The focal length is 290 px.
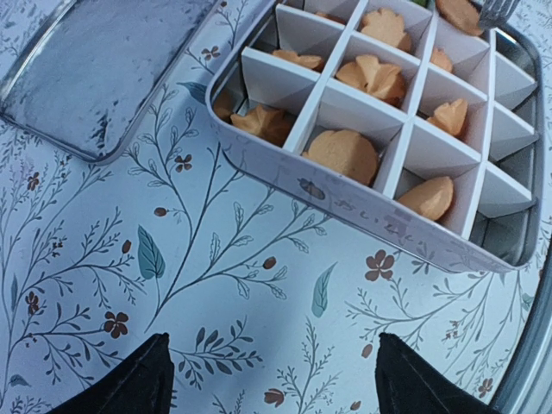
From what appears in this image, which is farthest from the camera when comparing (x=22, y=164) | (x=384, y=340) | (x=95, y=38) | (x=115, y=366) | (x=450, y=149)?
(x=95, y=38)

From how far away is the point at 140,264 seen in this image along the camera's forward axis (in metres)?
0.161

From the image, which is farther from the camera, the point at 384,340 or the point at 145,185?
the point at 145,185

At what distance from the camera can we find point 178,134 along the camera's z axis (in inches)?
7.02

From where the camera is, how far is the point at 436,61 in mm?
154

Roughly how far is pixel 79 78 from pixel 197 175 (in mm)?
139

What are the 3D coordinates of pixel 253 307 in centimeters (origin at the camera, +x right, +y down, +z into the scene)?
(-1.1, 5.8, 15.7)

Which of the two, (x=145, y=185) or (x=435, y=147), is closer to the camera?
(x=435, y=147)

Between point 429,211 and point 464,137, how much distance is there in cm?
5.7

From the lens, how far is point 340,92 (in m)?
0.129

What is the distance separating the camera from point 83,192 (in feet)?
0.559

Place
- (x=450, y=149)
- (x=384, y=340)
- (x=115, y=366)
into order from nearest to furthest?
(x=384, y=340), (x=450, y=149), (x=115, y=366)

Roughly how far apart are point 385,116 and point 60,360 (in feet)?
0.819

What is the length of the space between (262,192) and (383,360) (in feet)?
0.368

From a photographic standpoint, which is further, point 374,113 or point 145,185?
point 145,185

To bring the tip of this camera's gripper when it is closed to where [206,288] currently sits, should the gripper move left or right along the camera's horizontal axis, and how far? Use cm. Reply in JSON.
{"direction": "left", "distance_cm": 3.8}

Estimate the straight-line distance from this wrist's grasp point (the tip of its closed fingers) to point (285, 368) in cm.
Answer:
7.0

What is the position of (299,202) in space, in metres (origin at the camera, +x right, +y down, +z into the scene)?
(0.015, 0.000, 0.169)

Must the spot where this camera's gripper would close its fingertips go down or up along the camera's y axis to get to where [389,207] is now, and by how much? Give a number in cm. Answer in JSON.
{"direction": "up", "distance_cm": 5.0}

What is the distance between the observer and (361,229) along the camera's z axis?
0.543ft

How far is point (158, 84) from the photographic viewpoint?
182 millimetres

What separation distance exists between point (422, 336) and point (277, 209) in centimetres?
11.9

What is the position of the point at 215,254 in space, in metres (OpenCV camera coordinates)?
(-0.033, 0.029, 0.163)

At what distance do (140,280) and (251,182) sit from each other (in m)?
0.089

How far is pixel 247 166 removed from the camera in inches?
6.26

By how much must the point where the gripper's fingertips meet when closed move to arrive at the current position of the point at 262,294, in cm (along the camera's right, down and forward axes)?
(-0.6, -0.1, 6.4)

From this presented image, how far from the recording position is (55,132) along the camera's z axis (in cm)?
17.8
